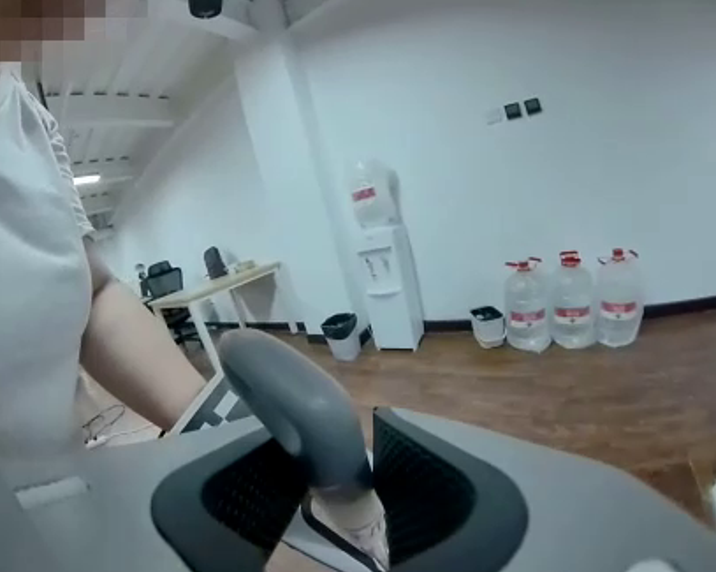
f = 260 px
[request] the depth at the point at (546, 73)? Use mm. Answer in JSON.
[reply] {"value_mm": 1122}
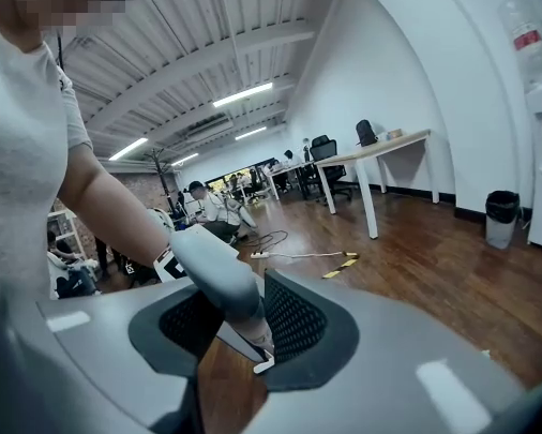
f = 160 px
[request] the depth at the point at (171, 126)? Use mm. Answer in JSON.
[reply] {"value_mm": 3257}
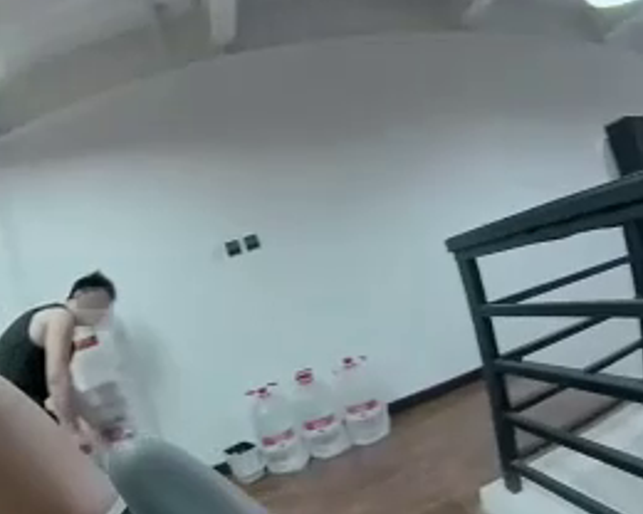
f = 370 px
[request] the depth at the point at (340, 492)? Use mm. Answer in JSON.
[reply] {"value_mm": 1563}
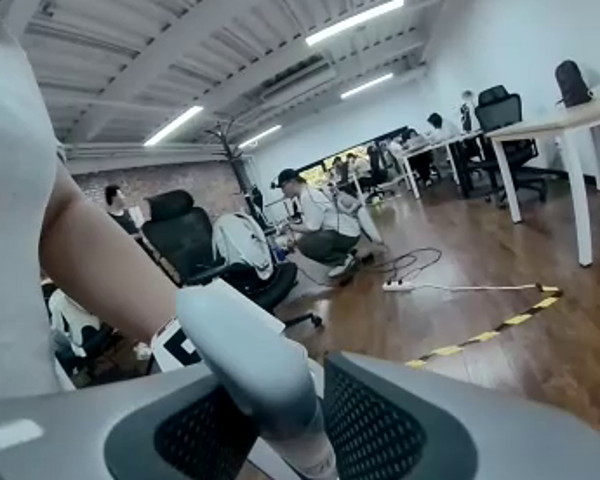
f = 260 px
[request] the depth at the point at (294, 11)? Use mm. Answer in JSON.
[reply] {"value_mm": 2657}
